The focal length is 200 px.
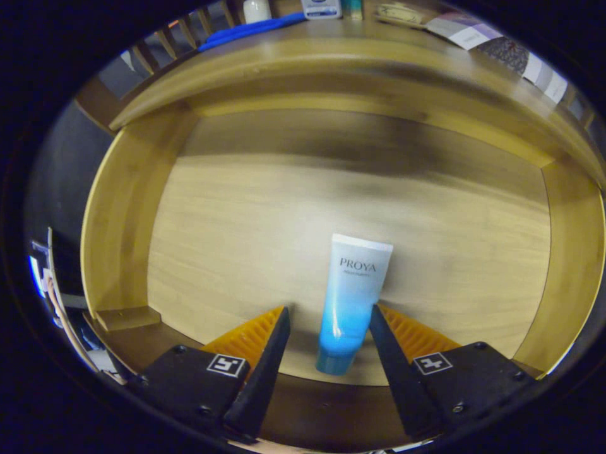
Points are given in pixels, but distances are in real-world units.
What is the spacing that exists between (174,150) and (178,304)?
0.704ft

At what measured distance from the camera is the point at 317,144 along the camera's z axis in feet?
0.60

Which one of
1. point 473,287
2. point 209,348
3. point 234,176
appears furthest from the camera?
point 234,176

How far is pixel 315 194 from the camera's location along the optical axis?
17.4 cm

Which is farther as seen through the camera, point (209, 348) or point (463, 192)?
point (463, 192)

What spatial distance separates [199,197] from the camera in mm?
195

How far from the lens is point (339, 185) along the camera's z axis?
17.1 cm

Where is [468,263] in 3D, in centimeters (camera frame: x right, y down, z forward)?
(14.3, 3.7, 13.2)

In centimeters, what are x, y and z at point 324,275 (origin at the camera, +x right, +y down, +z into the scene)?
(1.7, 4.5, 16.0)

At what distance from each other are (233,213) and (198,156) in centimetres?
10.9

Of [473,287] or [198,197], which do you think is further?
[198,197]

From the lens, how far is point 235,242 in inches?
7.00

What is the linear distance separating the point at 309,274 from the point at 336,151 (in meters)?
0.13

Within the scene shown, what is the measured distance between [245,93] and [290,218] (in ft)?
0.57

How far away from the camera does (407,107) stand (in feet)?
0.49

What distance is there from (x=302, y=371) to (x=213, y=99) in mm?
353

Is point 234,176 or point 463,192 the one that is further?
point 234,176

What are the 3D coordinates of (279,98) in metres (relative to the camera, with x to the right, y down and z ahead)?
(-0.032, -0.161, 0.179)

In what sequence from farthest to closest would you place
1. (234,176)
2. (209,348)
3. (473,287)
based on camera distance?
(234,176) → (473,287) → (209,348)

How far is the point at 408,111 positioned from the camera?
15.5 cm

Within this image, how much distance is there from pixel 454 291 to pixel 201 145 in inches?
12.94

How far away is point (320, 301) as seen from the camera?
0.16 m

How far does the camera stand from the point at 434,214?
0.15m
